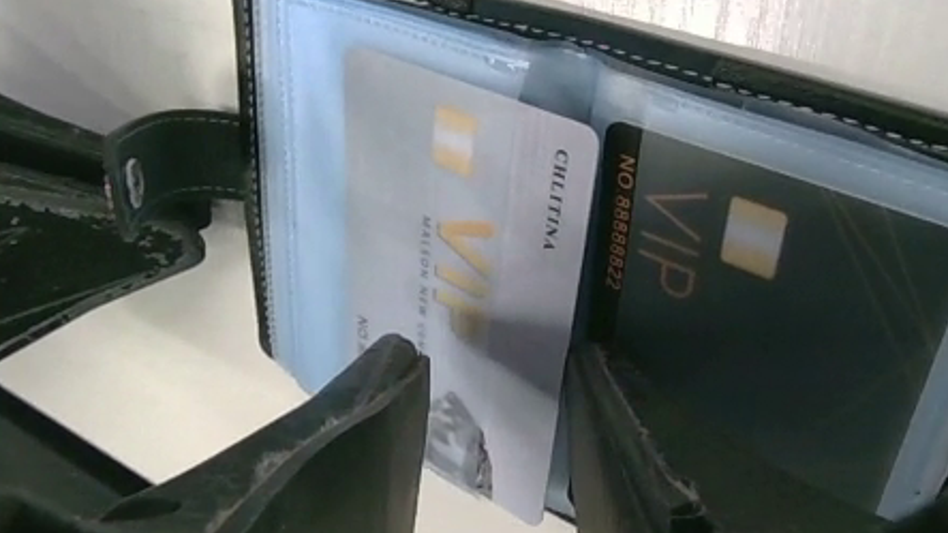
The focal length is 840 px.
(1) To narrow the gripper's gap from the dark credit card at pixel (784, 320), is a move to the left or to the right needed?
A) left B) right
Solution: B
(2) To get the dark credit card at pixel (784, 320) onto the grey credit card at pixel (463, 234), is the required image direction down or up?
A) down B) up
Solution: B
(3) Would a person carrying the grey credit card at pixel (463, 234) over to the dark credit card at pixel (784, 320) have to move it toward the right or the left side of the photo?
A) left B) right
Solution: B
